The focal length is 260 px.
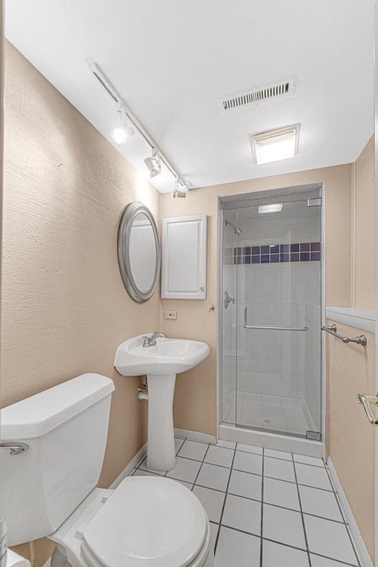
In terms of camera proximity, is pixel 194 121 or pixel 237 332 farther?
pixel 237 332

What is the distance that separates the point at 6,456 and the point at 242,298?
1818 millimetres

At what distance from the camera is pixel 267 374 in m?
2.20

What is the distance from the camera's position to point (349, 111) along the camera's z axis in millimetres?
1275

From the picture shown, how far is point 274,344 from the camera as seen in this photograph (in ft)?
7.20

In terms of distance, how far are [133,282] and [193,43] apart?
1235mm

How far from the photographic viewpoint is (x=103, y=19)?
0.88m

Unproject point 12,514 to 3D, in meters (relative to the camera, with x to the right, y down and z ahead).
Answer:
(-0.56, 0.74, 0.83)

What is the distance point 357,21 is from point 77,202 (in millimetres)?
1283

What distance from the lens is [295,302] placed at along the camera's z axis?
6.89 feet

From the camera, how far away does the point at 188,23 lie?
2.92 ft

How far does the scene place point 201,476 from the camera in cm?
166

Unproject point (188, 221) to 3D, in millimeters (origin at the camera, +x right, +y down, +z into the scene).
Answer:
(-7, -512, 2129)

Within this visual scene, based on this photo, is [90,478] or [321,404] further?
[321,404]

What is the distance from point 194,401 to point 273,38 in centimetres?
221

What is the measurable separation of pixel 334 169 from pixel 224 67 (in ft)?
3.86

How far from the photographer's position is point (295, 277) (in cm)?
210

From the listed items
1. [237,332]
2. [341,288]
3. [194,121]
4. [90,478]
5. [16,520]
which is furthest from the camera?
[237,332]

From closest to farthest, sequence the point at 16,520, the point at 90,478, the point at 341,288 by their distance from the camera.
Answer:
the point at 16,520
the point at 90,478
the point at 341,288

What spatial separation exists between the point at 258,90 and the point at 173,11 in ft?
1.55

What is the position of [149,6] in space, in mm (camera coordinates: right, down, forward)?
(-127, -899, 841)

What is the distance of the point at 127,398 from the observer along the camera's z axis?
1702 millimetres

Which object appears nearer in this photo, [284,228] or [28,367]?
[28,367]
